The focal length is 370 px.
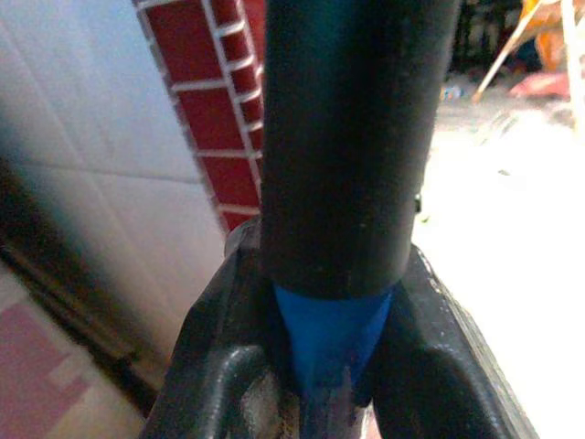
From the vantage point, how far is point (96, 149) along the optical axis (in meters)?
0.37

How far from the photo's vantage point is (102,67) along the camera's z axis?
0.28 meters

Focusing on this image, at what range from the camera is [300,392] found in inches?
2.55

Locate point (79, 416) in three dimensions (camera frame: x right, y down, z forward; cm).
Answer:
(-29.2, 28.0, 51.6)

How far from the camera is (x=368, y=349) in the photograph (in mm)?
61

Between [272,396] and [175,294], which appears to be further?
[175,294]

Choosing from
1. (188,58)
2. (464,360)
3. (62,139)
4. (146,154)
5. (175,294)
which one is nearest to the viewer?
(464,360)

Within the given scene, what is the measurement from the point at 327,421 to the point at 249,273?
0.03m

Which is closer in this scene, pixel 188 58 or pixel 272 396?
pixel 272 396

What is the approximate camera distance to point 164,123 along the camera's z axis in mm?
281

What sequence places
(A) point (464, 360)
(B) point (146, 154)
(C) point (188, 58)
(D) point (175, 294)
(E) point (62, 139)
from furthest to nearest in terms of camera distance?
(D) point (175, 294) > (E) point (62, 139) > (B) point (146, 154) > (C) point (188, 58) > (A) point (464, 360)

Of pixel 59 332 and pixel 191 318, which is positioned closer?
pixel 191 318

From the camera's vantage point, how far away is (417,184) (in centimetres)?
6.0

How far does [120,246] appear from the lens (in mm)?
489

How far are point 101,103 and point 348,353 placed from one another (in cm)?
32.6

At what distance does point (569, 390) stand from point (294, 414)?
1019 millimetres

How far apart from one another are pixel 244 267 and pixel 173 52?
0.20 meters

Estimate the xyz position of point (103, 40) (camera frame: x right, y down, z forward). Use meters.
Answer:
(-0.132, -0.122, 0.262)

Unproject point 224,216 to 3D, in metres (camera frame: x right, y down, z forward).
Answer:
(-0.054, 0.001, 0.300)

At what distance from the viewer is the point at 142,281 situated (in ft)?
1.71

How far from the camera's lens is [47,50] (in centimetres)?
30.9

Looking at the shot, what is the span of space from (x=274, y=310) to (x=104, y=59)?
11.17 inches

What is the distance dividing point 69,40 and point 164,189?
13.4 centimetres
